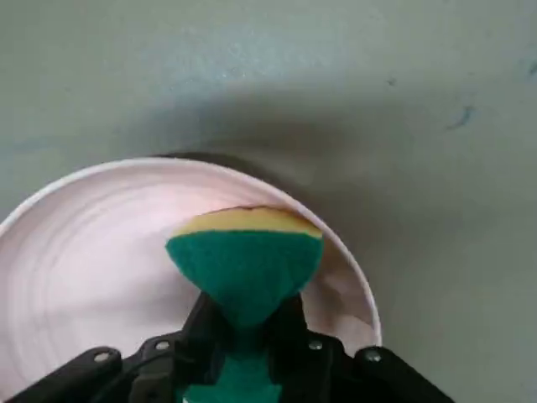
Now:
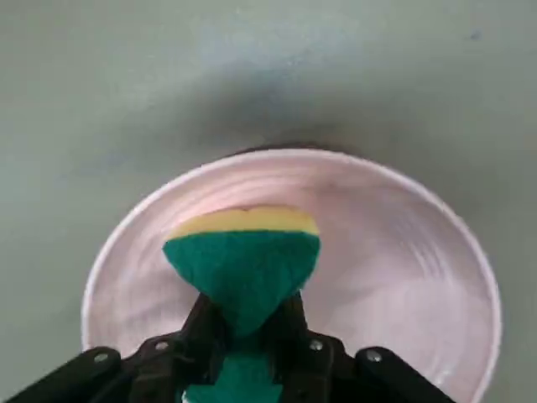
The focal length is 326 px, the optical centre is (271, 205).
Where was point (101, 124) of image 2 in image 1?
[22, 105]
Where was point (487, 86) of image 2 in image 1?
[398, 131]
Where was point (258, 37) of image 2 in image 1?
[185, 47]
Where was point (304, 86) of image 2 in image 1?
[226, 101]
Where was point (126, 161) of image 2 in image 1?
[44, 145]
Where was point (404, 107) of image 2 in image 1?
[320, 138]
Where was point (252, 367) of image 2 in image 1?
moved
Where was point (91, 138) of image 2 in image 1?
[9, 117]
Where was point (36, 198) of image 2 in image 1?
out of view
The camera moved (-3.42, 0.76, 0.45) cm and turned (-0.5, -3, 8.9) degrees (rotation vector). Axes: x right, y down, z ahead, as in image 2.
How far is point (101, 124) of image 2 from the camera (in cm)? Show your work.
In image 1: (22, 105)
Lens distortion: small
With the camera's turn undone = (22, 105) rotated by (0.5, 3, -8.9) degrees = (35, 143)
Shift in x = 35 - 101 = -66 px
Pixels from centre = 35 - 271 = -236 px
Depth = (focal length · move right - pixels from centre · move ahead) / shift = (326 · (-3.42) - (-236) · 0.45) / (-66) = (-1114.92 - (-106.2)) / (-66) = -1008.72 / (-66) = 15.3 cm
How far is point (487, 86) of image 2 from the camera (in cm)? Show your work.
In image 1: (398, 131)
Lens distortion: small
With the camera's turn undone = (398, 131) rotated by (0.5, 3, -8.9) degrees = (405, 106)
Shift in x = 405 - 487 = -82 px
Pixels from centre = 405 - 271 = 134 px
Depth = (focal length · move right - pixels from centre · move ahead) / shift = (326 · (-3.42) - 134 · 0.45) / (-82) = (-1114.92 - 60.3) / (-82) = -1175.22 / (-82) = 14.3 cm
